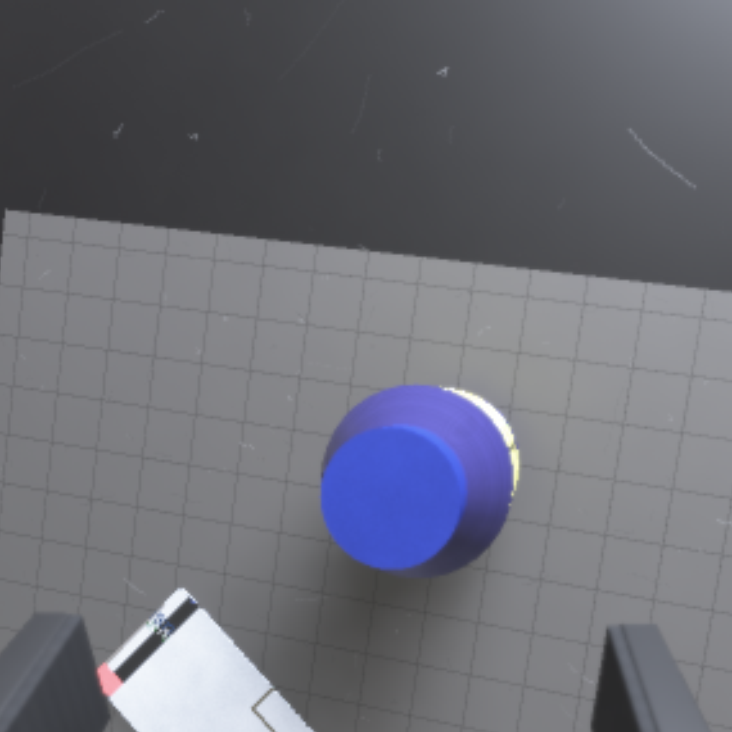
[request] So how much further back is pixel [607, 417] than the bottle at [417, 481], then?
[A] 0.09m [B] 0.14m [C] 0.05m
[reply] A
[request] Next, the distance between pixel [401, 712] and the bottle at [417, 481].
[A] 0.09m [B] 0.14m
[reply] B
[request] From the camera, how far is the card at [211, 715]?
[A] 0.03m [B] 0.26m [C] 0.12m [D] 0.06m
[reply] B
